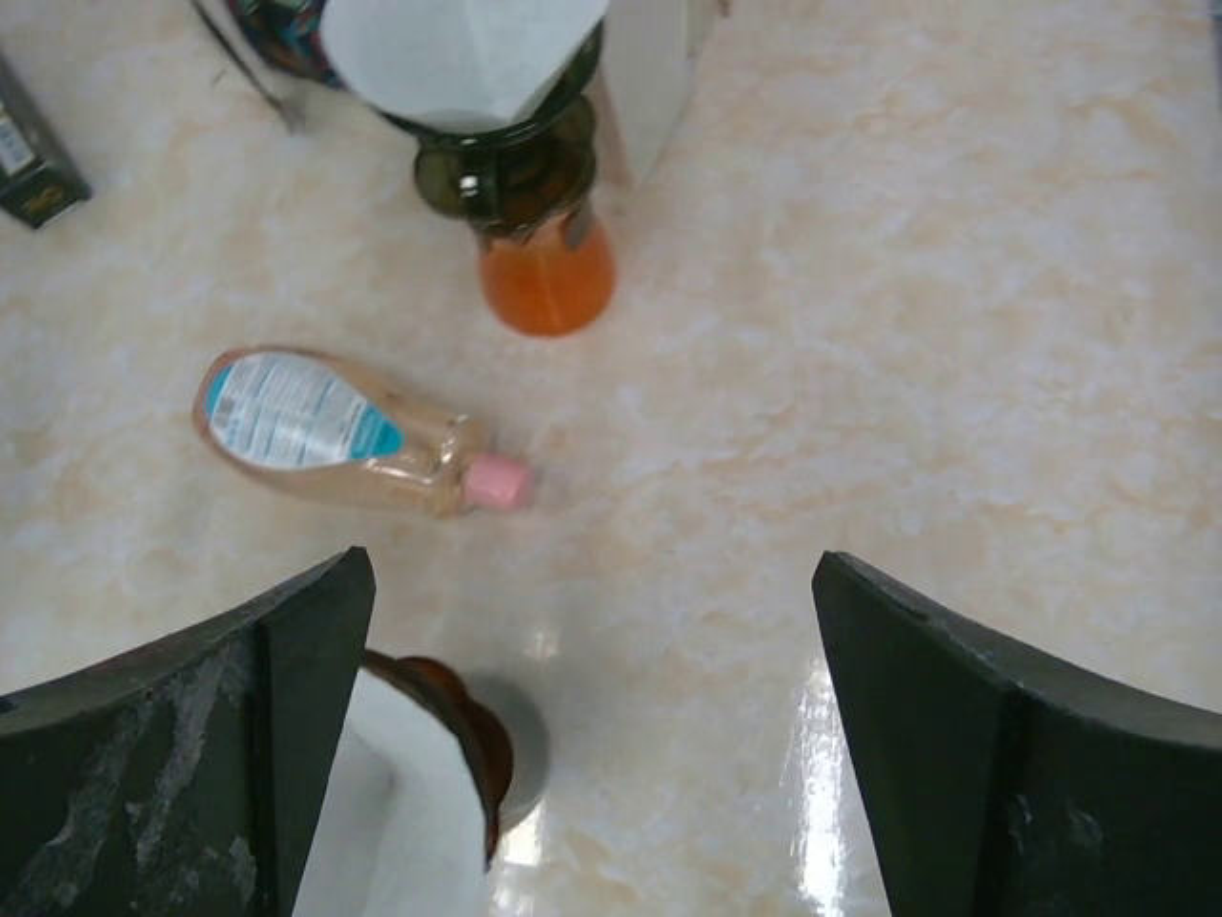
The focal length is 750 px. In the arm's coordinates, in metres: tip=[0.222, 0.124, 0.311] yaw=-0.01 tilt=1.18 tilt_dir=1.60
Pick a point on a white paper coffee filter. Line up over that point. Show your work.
White paper coffee filter: pixel (396, 851)
Spot straight below the gripper: (638, 657)
Offset right in the picture ≈ -0.080 m
Offset up in the picture ≈ -0.077 m
Picture right, in the arm's axes = (cos(yaw), sin(yaw)) = (cos(-0.01), sin(-0.01)) = (1.000, -0.010)
Picture up, in the arm's axes = (-sin(yaw), cos(yaw)) = (0.010, 1.000)
Move = offset right × picture right + offset up × picture up = -0.080 × (1.000, -0.010) + (-0.077) × (0.010, 1.000) = (-0.081, -0.076) m
Goal = tip + move = (0.222, 0.124) + (-0.081, -0.076) = (0.141, 0.048) m
Distance to move = √((-0.081)² + (-0.076)²) = 0.111 m
Lined up already (within 0.02 m)? 0.111 ≥ 0.02, so no
